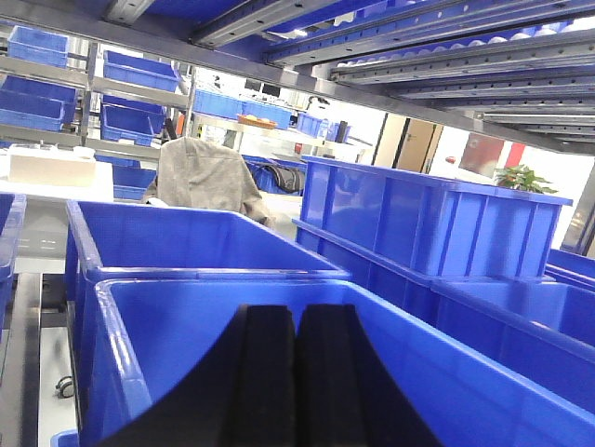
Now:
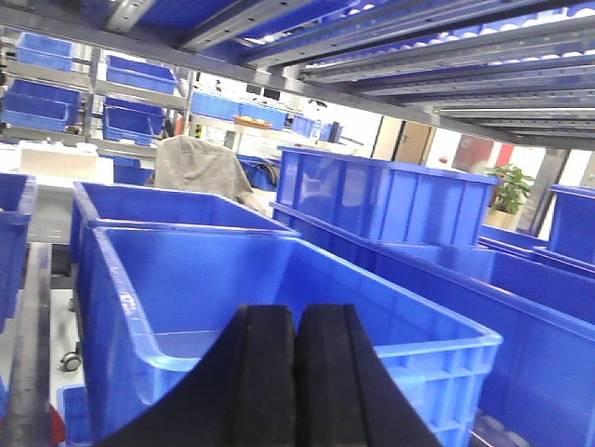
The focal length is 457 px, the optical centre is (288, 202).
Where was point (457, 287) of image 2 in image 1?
[565, 353]
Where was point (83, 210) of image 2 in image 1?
[80, 248]
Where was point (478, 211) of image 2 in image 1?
[546, 237]
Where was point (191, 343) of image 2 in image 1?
hidden
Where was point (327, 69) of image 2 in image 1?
[363, 68]
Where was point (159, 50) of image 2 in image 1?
[169, 45]
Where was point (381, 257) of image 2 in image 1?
[446, 301]
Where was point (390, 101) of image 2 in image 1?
[430, 104]
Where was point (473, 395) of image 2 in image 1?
out of view
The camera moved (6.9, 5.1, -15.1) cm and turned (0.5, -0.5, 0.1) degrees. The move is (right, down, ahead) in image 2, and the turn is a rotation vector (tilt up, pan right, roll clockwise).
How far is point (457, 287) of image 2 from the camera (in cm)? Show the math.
Match in image 1: (565, 353)
Lens distortion: small
Without the rotation = (565, 353) rotated by (-0.5, 0.5, -0.1) degrees = (572, 358)
Shift in x = 572 − 457 = 115 px
Pixels from centre = 572 − 288 = 284 px
Depth = (focal length × move right − pixels from centre × move ahead) ÷ shift = (457 × 6.9 − 284 × (-15.1)) ÷ 115 = (3153.3 − (-4288.4)) ÷ 115 = 7441.7 ÷ 115 = 64.7 cm
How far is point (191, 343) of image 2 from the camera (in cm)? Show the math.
Match in image 1: hidden, so can't triangulate
Depth by eye ≈ 66.8 cm
